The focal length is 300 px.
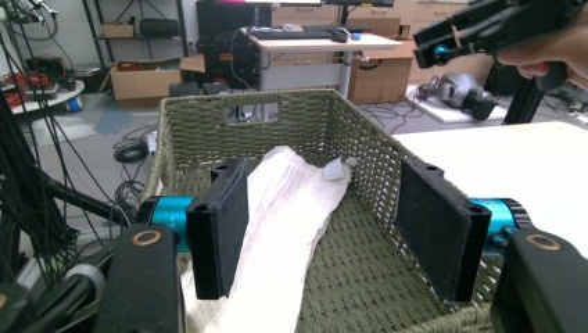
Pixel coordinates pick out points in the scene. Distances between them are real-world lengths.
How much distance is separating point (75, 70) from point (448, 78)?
325.6 cm

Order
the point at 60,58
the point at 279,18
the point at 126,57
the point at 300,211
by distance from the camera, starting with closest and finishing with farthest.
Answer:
the point at 300,211 < the point at 279,18 < the point at 60,58 < the point at 126,57

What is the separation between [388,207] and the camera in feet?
1.15

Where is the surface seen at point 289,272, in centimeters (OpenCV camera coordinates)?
(-0.5, 10.7, 30.3)

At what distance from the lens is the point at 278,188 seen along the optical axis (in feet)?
1.26

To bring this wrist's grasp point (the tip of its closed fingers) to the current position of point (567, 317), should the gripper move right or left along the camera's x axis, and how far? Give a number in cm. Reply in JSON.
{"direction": "right", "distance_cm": 3.4}

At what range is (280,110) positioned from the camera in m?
0.47

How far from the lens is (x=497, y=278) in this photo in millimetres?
224

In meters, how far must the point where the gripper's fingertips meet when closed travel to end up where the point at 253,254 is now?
0.22

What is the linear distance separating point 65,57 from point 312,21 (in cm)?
214.5

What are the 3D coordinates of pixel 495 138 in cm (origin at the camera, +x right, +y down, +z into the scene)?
(43.2, -6.1, 64.1)

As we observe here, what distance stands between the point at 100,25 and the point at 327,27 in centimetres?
200.8

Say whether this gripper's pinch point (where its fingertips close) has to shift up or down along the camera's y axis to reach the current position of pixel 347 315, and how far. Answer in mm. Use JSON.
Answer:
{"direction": "down", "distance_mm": 132}

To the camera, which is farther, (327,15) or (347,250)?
(327,15)

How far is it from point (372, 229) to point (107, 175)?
1.69 metres

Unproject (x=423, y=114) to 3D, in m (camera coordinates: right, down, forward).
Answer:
(1.082, -0.436, 2.514)

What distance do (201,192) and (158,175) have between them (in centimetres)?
15.3

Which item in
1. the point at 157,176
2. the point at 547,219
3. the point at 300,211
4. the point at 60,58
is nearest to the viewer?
the point at 157,176

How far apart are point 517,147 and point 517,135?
72 mm

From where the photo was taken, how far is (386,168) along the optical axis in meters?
0.35

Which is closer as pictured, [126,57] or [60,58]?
[60,58]

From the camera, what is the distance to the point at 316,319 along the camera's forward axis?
10.88 inches

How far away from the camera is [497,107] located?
2567 millimetres

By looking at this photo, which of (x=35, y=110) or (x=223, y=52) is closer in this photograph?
(x=35, y=110)

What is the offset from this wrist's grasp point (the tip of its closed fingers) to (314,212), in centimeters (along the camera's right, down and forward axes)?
(1.5, 5.0, 26.0)

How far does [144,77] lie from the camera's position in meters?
2.30

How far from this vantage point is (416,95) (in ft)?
9.06
